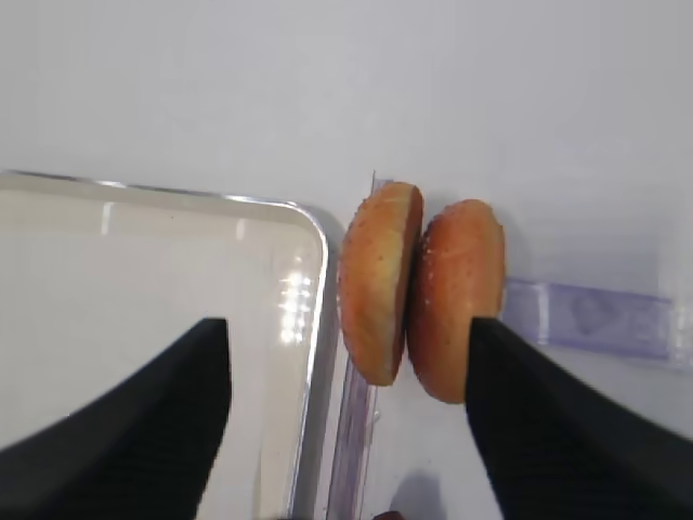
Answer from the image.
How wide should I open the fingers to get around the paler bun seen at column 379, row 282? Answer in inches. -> About 1.1in.
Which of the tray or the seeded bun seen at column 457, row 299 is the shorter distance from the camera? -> The seeded bun.
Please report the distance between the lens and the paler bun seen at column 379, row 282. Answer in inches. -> About 7.8in.
